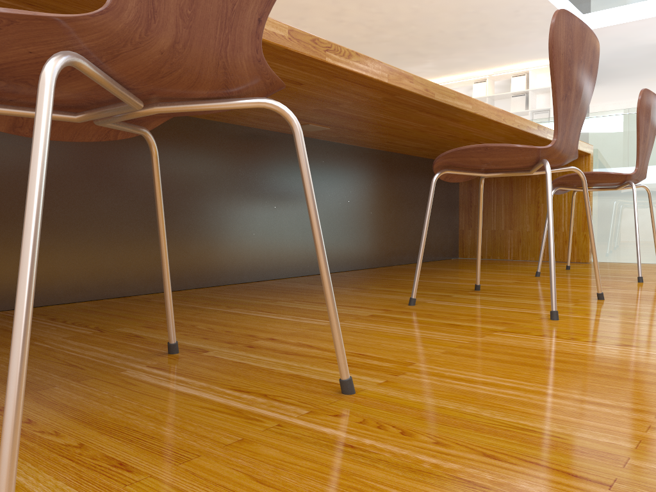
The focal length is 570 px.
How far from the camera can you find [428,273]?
7.78 feet

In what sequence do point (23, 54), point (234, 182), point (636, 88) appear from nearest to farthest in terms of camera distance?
point (23, 54)
point (234, 182)
point (636, 88)

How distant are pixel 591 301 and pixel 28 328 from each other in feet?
4.78

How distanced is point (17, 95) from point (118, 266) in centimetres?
106

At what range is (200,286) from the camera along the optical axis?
1875 millimetres

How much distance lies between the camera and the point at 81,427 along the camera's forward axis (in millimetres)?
601

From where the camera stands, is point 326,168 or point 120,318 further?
point 326,168

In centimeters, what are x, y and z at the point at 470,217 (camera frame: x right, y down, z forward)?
(83, -17, 332)

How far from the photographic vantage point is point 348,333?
1104mm

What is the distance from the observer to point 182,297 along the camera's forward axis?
165cm

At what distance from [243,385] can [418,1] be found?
7045 mm

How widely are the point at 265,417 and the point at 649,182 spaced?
2844mm

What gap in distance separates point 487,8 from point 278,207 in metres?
6.01

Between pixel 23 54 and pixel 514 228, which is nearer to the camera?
pixel 23 54

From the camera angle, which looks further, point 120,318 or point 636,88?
point 636,88

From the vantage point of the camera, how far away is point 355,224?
255cm

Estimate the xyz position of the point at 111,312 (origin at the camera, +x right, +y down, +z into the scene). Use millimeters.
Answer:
(-525, 161, 1380)

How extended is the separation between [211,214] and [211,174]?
0.44 feet

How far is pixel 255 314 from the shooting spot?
52.8 inches

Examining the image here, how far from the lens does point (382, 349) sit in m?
0.96

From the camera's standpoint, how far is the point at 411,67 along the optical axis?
9.32m

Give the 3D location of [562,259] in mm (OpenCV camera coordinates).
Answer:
(1239, 73, 3006)

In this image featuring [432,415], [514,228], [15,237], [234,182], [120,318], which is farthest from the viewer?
[514,228]
